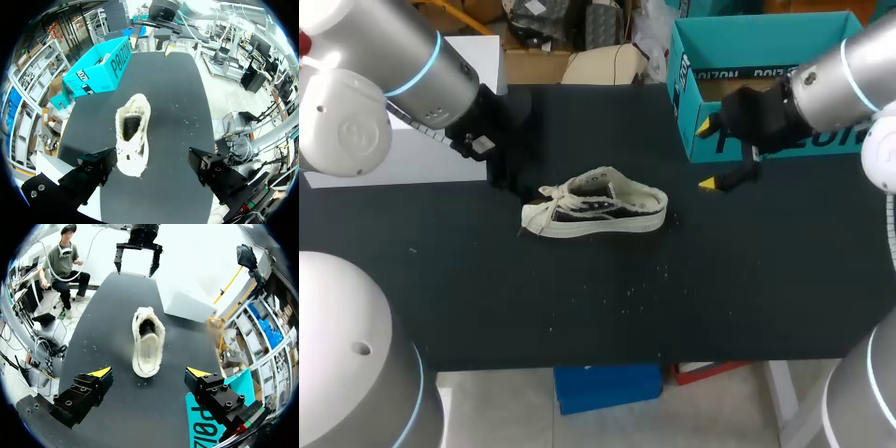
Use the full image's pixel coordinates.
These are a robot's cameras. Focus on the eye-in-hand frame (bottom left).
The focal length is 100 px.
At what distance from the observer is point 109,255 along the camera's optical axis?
1050 mm

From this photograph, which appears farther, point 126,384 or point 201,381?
point 126,384

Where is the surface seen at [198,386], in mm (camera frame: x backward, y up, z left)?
(-73, -46, -43)

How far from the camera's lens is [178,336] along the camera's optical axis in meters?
0.43

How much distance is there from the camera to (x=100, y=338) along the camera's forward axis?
30.9cm

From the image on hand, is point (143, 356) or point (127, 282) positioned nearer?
point (143, 356)

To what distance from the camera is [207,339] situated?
0.50 metres

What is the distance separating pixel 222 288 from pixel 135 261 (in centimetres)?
181.4

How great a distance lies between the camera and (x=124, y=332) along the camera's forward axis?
1.166 feet

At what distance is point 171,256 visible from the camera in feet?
3.69

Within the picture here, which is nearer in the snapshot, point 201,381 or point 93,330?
point 201,381

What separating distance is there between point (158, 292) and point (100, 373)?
62.6cm

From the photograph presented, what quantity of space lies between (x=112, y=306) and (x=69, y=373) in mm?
327

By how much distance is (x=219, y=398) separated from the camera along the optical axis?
4.5 centimetres

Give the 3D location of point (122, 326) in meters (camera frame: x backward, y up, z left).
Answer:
(-0.367, 0.031, 0.107)

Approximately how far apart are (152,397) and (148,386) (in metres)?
0.04

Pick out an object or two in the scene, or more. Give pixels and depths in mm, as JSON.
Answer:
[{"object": "shoe", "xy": [148, 341], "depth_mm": 298}]

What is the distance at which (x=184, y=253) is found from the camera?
1.06m
